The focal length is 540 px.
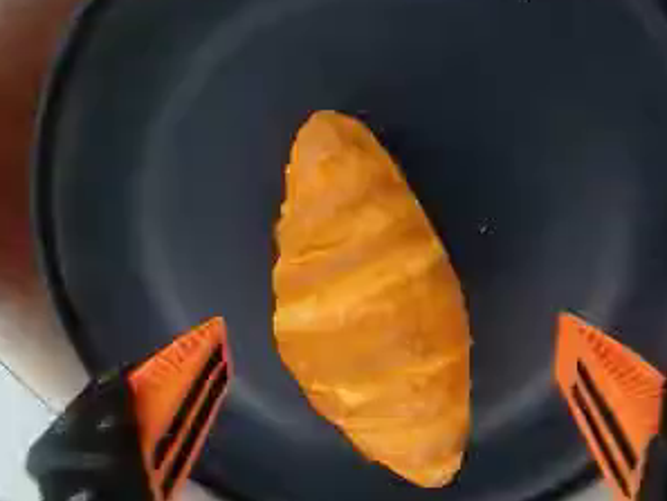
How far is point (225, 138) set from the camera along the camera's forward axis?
0.689ft

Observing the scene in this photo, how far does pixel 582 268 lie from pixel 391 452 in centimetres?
9.8

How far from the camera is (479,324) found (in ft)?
0.681

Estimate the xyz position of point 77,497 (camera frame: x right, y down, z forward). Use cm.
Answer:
(-5.3, 5.2, 11.9)

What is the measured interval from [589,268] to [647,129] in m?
0.054

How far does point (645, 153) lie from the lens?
178 mm

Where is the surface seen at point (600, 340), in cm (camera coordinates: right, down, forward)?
(8.3, 2.8, 15.9)

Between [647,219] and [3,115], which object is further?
[3,115]

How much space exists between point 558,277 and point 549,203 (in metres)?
0.029

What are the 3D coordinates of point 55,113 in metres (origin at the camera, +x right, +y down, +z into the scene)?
(-0.101, -0.050, 0.207)

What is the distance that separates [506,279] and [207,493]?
0.153m

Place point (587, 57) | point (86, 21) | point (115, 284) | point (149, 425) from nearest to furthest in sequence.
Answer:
1. point (149, 425)
2. point (587, 57)
3. point (86, 21)
4. point (115, 284)

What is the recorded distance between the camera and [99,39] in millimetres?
199

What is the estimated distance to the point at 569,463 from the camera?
20.5cm

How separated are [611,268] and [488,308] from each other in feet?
0.159

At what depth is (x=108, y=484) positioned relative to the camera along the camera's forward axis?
0.407ft

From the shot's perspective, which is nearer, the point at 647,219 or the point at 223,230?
the point at 647,219

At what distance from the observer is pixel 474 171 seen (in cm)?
19.5

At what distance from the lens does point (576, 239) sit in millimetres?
193

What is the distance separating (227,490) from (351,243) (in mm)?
131

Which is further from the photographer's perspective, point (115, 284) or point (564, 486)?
point (115, 284)

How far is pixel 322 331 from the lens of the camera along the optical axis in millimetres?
176

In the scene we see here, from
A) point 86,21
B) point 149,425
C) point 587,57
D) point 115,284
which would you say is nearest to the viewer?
point 149,425
